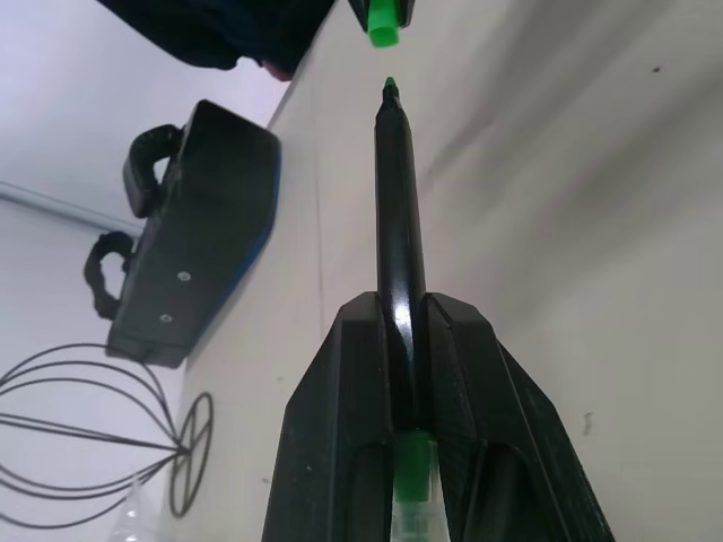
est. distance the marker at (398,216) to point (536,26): 16 centimetres.
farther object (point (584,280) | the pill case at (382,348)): Not visible.
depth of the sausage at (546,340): Not in this picture.
